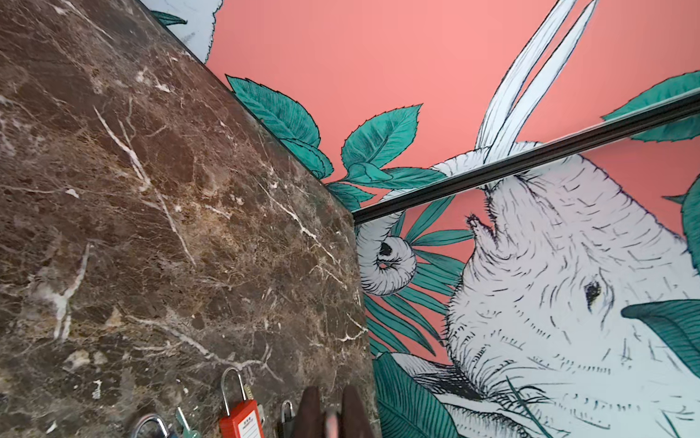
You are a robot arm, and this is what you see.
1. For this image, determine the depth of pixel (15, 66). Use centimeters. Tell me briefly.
It's roughly 22.7 centimeters from the lens.
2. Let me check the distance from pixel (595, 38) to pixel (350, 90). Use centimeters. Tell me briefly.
~43.1 centimeters
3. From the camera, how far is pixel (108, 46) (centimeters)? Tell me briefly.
30.7 centimeters from the camera.
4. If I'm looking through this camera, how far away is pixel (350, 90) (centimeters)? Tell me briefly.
About 58.3 centimeters.
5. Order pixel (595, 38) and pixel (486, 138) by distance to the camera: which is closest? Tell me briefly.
Pixel (595, 38).
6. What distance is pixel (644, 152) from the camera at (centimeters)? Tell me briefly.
It's roughly 73.6 centimeters from the lens.
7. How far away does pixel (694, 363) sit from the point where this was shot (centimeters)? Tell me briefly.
About 58.5 centimeters.
